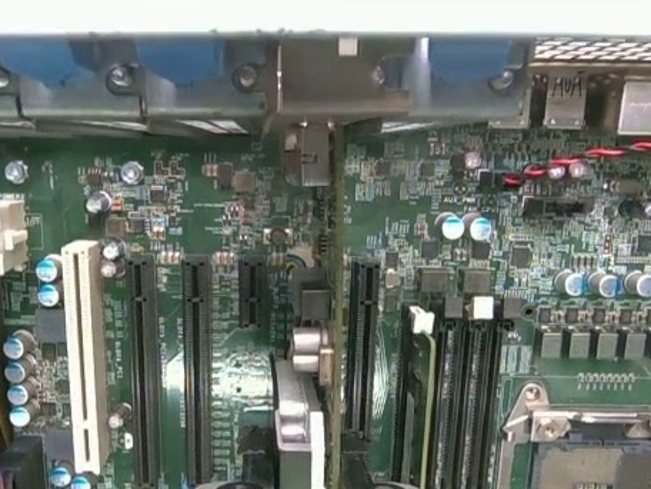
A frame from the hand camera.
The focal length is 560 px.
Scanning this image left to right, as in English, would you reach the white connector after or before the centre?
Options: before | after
before
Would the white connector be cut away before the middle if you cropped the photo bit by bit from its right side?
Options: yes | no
no
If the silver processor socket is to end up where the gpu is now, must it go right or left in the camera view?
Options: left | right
left
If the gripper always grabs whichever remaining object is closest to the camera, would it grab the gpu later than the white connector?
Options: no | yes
no
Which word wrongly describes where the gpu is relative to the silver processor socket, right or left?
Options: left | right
right
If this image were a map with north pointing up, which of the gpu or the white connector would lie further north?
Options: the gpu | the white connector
the white connector
